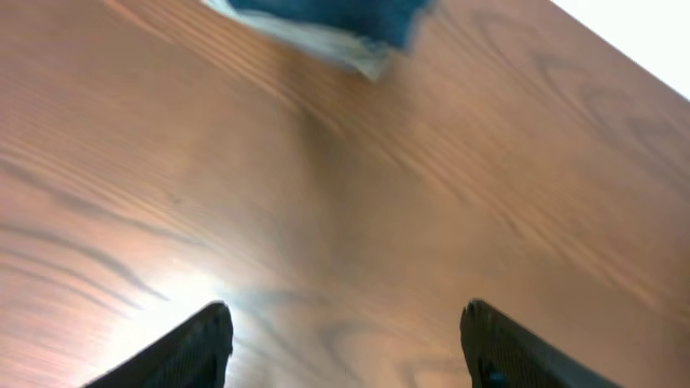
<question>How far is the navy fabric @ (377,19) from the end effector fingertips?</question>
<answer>~36.3cm</answer>
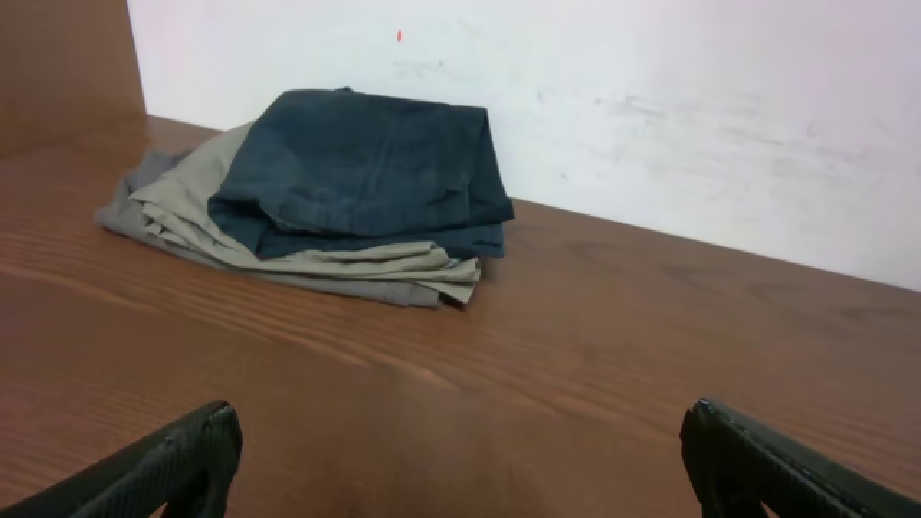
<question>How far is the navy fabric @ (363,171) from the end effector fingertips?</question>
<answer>~36.3cm</answer>
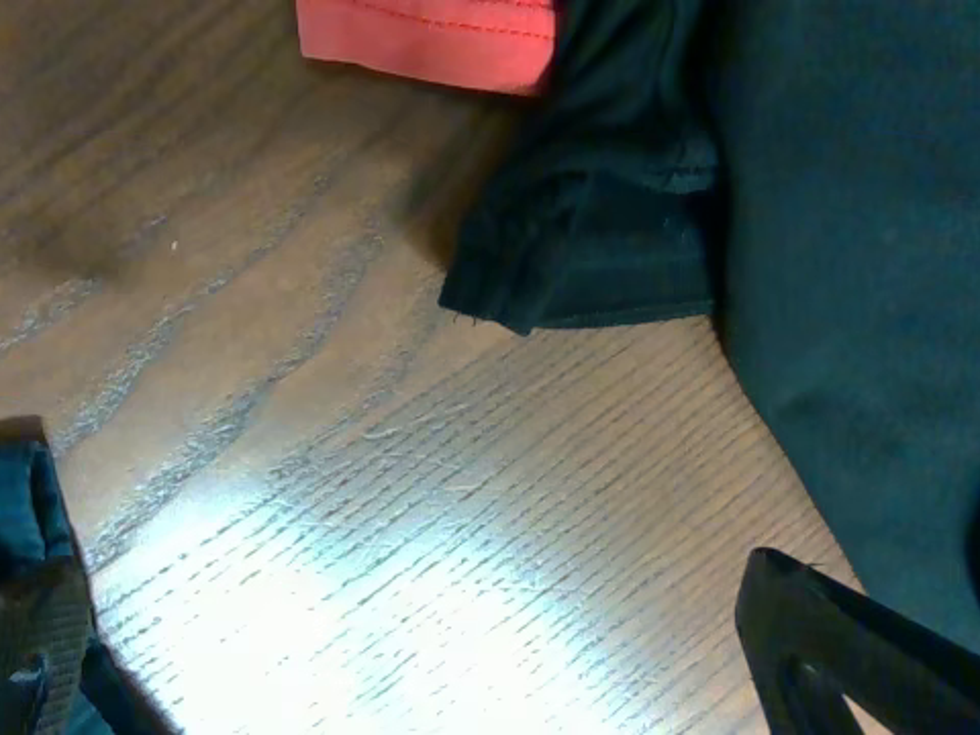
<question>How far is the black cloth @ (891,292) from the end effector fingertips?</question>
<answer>~15.5cm</answer>
